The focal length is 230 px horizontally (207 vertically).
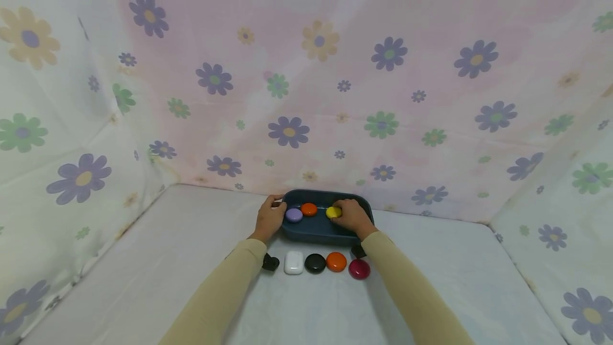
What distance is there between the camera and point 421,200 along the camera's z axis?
67.6 centimetres

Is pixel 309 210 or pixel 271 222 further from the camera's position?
pixel 309 210

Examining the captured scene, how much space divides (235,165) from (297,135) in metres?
0.219

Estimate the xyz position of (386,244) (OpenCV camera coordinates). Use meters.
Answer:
(0.151, 0.162, 0.465)

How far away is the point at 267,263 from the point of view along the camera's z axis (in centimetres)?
48.5

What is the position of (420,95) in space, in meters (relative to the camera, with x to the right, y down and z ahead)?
(0.220, -0.174, 0.465)

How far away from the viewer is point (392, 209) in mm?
708

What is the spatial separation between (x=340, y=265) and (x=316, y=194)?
0.230 metres

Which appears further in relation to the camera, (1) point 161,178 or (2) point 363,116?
(1) point 161,178

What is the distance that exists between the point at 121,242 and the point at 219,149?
1.104ft

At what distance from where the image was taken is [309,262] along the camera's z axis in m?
0.546

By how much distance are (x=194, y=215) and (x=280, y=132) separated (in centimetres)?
35.1

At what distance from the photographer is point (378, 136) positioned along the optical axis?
1.758 ft

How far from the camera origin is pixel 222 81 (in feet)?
1.549

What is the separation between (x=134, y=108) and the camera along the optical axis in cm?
50.7

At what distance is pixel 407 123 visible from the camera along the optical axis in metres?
0.513

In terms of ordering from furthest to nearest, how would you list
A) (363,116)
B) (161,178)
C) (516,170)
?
(161,178) > (516,170) > (363,116)

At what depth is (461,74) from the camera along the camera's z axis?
431mm

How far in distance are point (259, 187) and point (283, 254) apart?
25.2 centimetres

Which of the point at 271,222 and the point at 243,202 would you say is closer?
the point at 271,222

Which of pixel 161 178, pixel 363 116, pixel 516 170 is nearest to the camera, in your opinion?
pixel 363 116

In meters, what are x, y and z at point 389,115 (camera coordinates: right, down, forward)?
(0.171, -0.140, 0.506)

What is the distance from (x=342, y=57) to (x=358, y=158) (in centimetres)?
27.0
